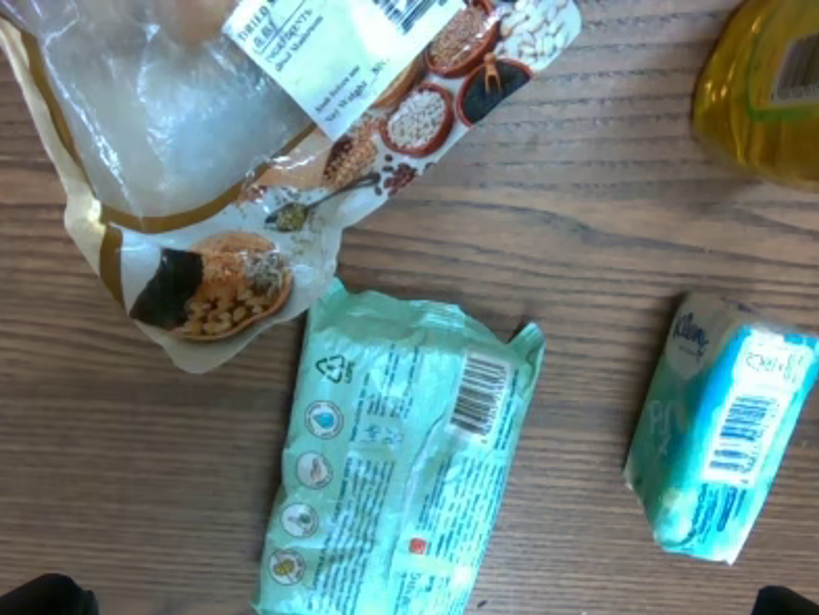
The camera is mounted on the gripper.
Of the small blue tissue pack at pixel (738, 363) and the barcode label at pixel (484, 384), which has the smaller depth?
the small blue tissue pack
how long the small blue tissue pack at pixel (738, 363) is? Use mm. Roughly is fine. Say it as you would aloud.
seventy-six millimetres
How wide must the gripper open to fit around the small blue tissue pack at pixel (738, 363)? Use mm. Roughly is fine. Say it as you would aloud.
forty-seven millimetres
Let me check the distance from the small blue tissue pack at pixel (738, 363) to the green packet at pixel (415, 386). Use mm. Roughly is fine. Say it as you would aloud.
ninety-five millimetres
Report the depth value at the green packet at pixel (415, 386). Use mm. Roughly is fine. Say it as you would aloud.
two hundred seventeen millimetres
